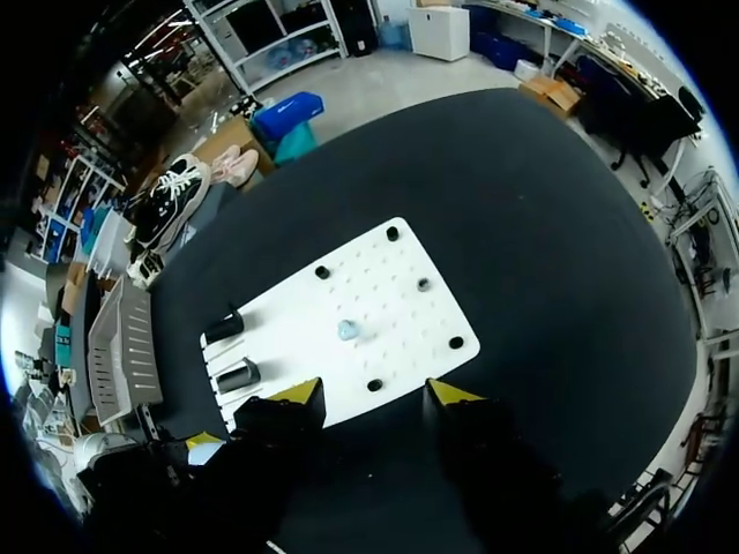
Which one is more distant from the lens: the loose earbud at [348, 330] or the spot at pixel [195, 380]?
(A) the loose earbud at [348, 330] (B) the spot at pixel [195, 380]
B
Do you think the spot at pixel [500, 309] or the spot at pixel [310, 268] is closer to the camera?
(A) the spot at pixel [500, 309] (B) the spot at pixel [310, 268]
A
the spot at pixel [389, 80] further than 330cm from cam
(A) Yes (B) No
B
